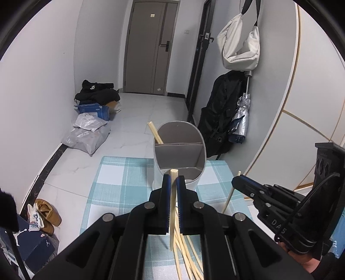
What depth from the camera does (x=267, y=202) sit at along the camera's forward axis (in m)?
0.113

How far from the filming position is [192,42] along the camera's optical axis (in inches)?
71.92

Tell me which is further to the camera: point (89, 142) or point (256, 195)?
point (89, 142)

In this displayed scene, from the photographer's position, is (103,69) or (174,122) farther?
(103,69)

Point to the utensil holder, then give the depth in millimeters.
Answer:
(179, 154), 296 millimeters

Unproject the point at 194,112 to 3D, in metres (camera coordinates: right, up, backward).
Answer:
(0.255, 0.391, -1.462)

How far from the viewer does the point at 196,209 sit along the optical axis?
0.253ft

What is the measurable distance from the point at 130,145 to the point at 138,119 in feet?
1.690

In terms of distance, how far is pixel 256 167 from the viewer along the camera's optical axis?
50.4 cm

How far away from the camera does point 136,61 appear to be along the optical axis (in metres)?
2.048

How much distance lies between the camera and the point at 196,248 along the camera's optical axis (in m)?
0.230

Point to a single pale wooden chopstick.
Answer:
(172, 215)

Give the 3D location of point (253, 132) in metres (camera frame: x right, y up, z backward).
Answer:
(0.347, 0.064, -0.490)

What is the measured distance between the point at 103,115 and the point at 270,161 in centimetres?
142.6

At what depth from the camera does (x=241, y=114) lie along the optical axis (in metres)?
0.495

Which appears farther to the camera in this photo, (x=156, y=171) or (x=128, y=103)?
(x=128, y=103)

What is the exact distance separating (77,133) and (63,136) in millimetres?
147

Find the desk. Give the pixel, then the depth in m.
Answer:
[112, 183], 0.339 m

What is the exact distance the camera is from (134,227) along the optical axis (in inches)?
2.45

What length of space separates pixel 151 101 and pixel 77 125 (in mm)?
1331
